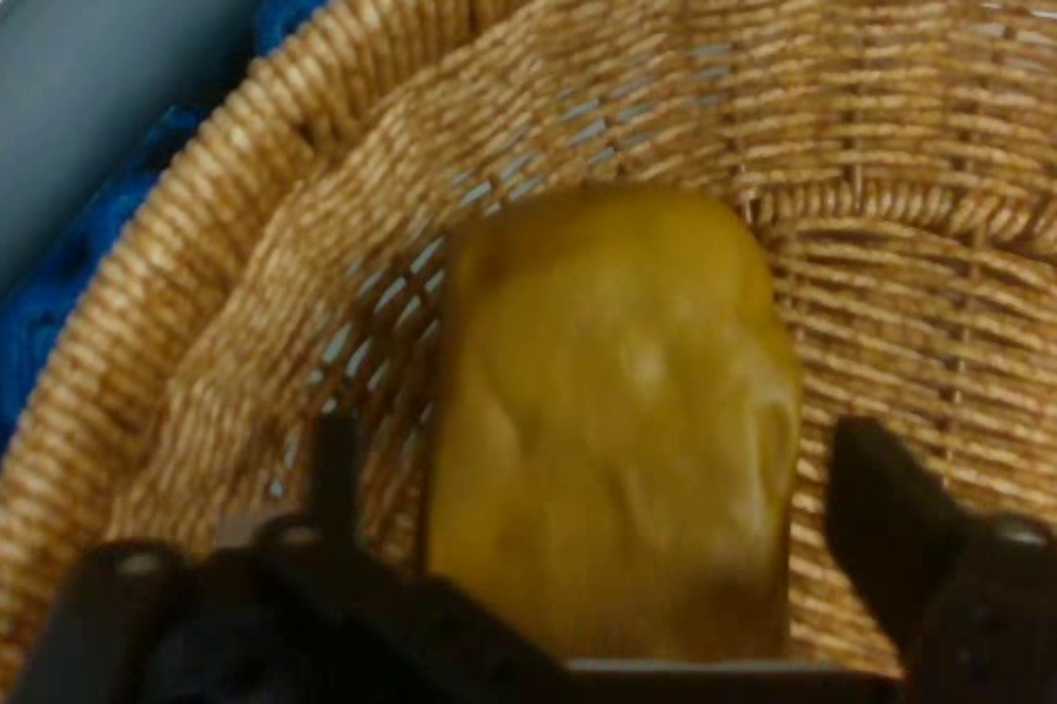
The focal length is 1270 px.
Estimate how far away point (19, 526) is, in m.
0.159
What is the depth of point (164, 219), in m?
0.166
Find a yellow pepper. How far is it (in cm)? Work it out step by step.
Position in the image: (616, 410)
Edge pixels: (436, 409), (799, 434)
Span in pixels = √((799 − 436)² + (434 − 409)²) = 364 px
Actual span ≈ 5.0 cm
Depth = focal length × actual span / span in pixels = 1270 × 5.0 / 364 = 17.4 cm
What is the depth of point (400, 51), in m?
0.179
